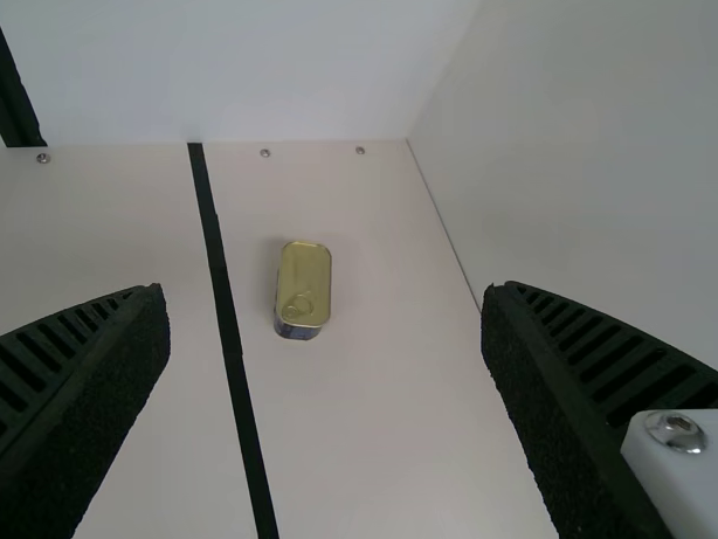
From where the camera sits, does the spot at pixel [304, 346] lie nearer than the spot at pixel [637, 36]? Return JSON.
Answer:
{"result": false}
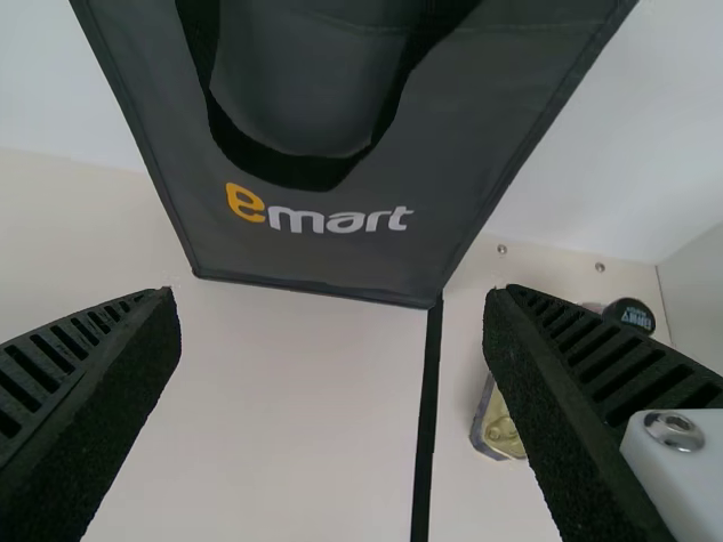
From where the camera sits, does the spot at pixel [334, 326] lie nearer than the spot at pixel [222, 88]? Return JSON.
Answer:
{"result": false}
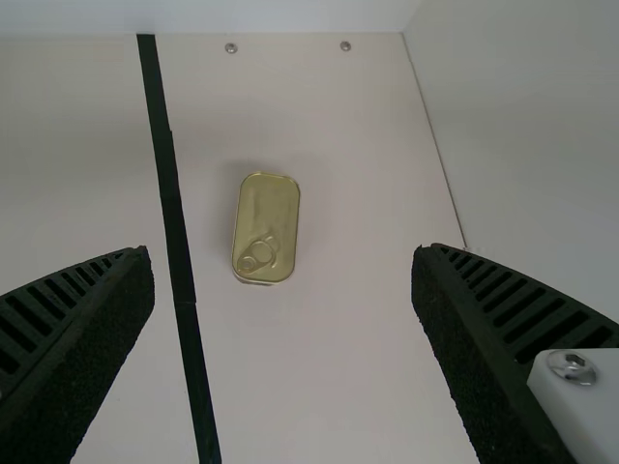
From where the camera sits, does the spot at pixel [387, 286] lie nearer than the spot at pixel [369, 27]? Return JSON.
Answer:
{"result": true}
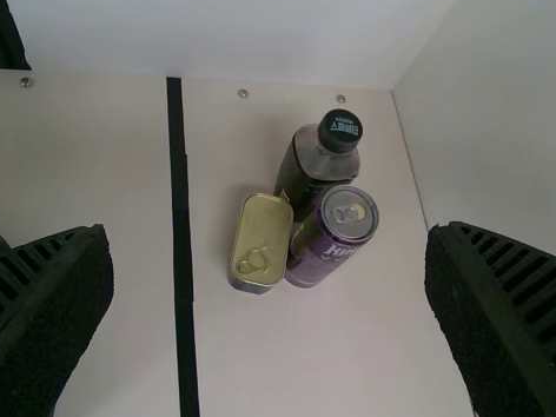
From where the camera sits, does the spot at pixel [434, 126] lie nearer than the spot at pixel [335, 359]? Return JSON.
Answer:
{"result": false}
